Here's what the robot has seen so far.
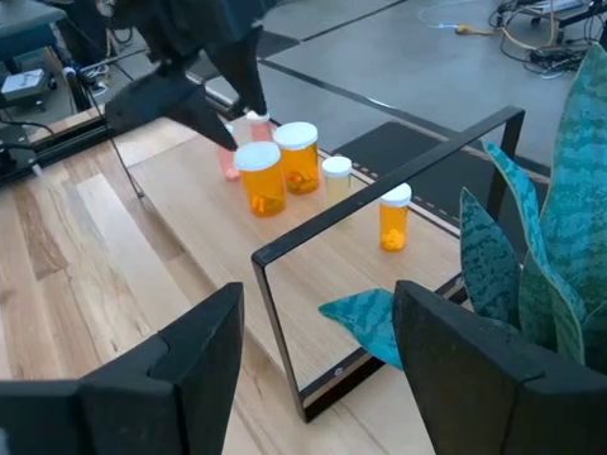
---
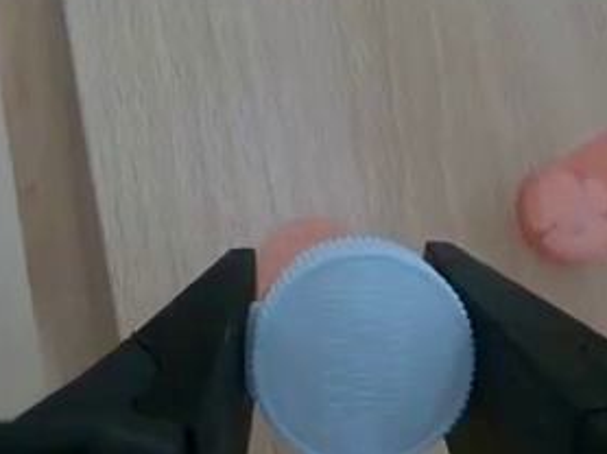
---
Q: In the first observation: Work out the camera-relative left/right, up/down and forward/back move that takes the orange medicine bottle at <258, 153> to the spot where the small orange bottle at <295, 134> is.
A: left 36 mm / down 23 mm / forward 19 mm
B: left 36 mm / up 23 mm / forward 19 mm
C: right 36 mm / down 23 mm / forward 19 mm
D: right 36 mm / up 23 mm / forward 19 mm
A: D
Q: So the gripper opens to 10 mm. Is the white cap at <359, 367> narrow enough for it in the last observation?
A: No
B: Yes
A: A
